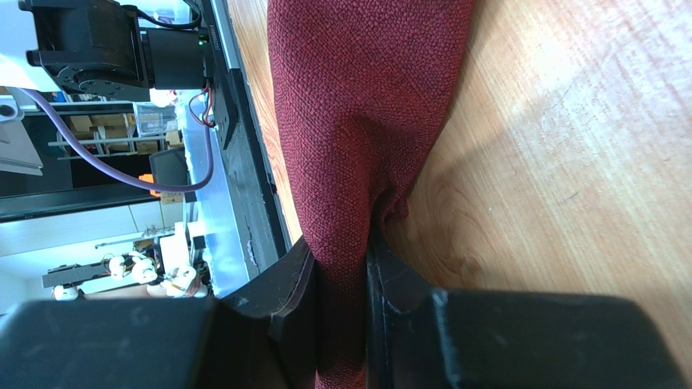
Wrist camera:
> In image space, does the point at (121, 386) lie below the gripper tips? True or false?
true
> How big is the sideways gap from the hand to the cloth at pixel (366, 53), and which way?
0.8 cm right
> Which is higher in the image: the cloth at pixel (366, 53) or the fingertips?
the cloth at pixel (366, 53)
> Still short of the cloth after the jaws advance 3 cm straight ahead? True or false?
false
